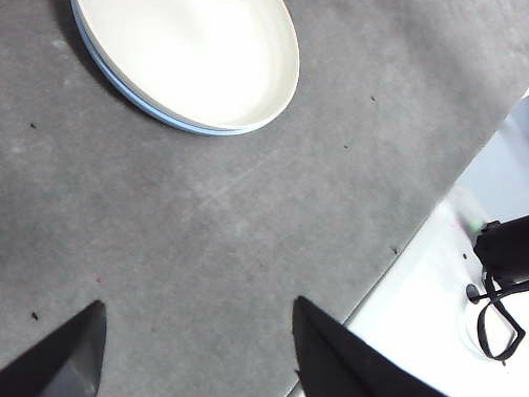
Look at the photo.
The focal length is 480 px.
How far left or right of the fingertips is the white plate seen at [189, 23]? Give it in metres.
Left by 0.011 meters
How far must the end effector move forward until its tips are level with the white plate seen at [189, 23]? Give it in metres.
Around 0.327 meters
Homework: given the wrist camera view, must the robot's hand move up or down to point directly at the white plate seen at [189, 23]?
Up
